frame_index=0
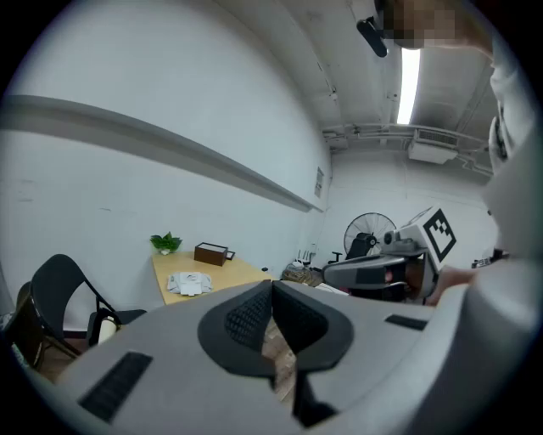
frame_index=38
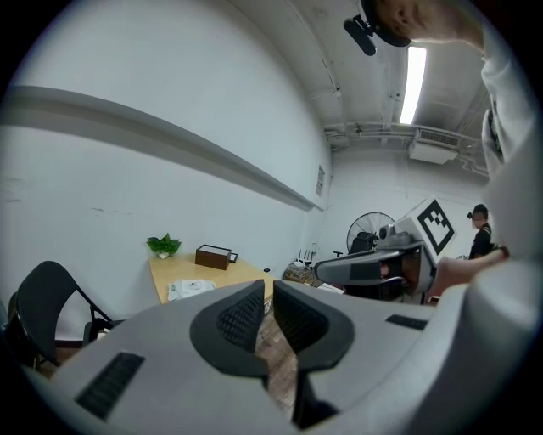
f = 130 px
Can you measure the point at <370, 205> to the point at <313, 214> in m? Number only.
1.319
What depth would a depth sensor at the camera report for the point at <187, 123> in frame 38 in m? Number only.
0.550
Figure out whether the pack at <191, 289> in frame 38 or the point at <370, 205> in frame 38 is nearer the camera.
pack at <191, 289> in frame 38
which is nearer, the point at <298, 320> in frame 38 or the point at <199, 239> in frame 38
point at <298, 320> in frame 38
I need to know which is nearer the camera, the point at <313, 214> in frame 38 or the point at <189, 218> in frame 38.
point at <189, 218> in frame 38
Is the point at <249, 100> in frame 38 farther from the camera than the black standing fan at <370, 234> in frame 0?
Nope
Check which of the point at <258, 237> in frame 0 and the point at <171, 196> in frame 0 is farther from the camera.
point at <258, 237> in frame 0
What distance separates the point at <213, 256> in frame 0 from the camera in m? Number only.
0.792
